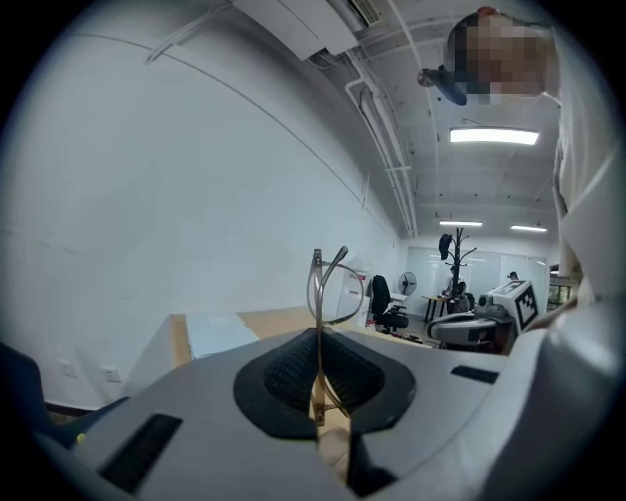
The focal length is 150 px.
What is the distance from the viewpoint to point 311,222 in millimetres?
1279

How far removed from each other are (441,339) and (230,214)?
960 millimetres

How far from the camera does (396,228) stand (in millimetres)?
4074

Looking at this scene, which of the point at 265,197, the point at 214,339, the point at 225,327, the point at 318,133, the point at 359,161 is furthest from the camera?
the point at 359,161

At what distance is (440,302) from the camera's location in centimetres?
333.0

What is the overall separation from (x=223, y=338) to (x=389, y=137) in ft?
7.50

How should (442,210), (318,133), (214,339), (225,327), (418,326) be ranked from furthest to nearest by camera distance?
(442,210)
(418,326)
(318,133)
(225,327)
(214,339)

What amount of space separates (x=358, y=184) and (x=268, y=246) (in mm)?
1665

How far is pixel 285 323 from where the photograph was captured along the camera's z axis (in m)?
0.81

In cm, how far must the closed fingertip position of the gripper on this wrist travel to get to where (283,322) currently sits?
83.0

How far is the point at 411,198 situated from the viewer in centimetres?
251.2

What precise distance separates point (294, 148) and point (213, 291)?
1.20 metres

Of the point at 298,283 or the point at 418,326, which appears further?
the point at 418,326

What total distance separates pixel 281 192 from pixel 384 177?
300.5cm

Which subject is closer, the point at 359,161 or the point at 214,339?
the point at 214,339

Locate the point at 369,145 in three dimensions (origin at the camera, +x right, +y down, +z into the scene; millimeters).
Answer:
(979, -1961, 2281)

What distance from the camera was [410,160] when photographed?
268.0 centimetres

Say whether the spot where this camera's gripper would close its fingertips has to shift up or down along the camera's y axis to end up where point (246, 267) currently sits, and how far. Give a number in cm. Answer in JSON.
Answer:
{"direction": "down", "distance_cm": 5.0}

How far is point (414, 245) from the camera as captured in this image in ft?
15.04

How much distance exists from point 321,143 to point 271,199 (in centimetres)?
90.4

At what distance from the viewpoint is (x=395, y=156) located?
66.95 inches

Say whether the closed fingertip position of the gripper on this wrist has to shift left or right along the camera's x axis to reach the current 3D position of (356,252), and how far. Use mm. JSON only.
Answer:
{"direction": "right", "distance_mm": 559}

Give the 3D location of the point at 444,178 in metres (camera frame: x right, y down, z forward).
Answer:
(3.109, -1.762, 2.660)

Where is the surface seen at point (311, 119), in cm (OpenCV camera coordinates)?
(-4.7, -130.6, 116.8)

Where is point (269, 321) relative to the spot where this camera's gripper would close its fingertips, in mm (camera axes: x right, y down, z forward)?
(-283, 361, 682)

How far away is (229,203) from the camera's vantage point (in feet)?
2.43
